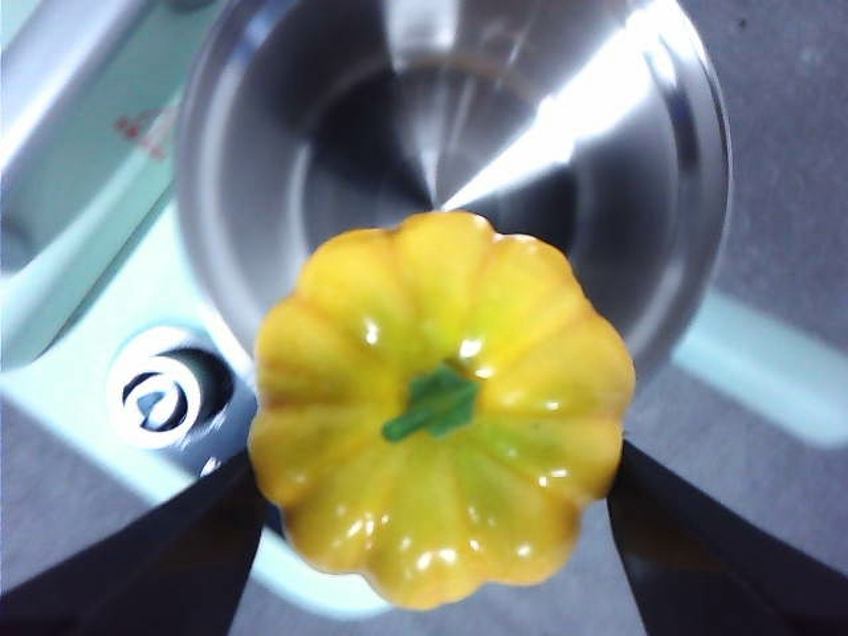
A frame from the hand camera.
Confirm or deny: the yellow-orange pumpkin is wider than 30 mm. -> Yes
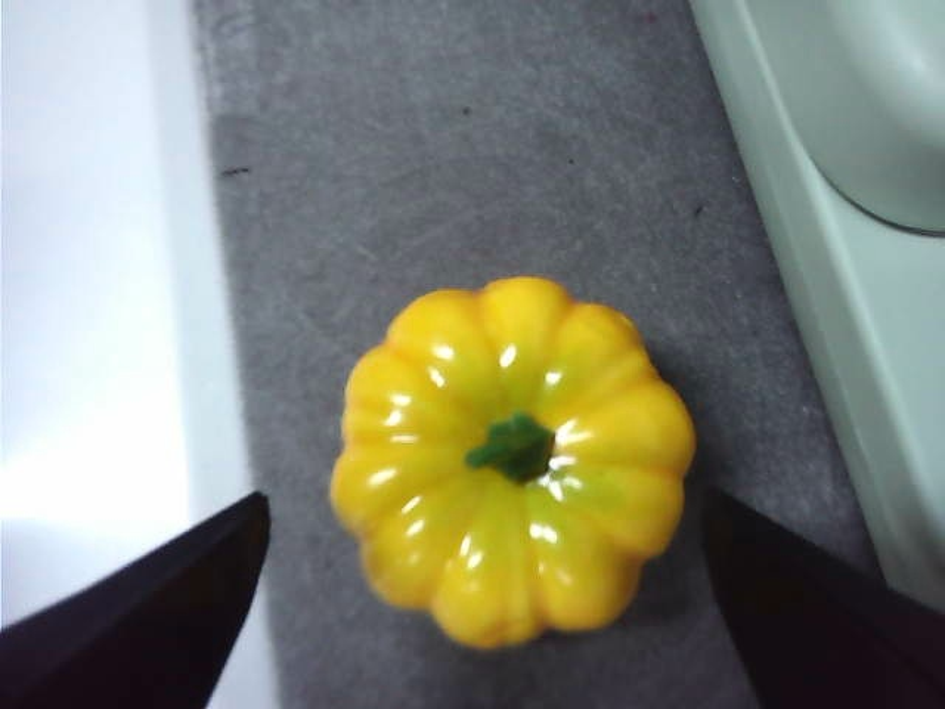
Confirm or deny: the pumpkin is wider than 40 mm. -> Yes
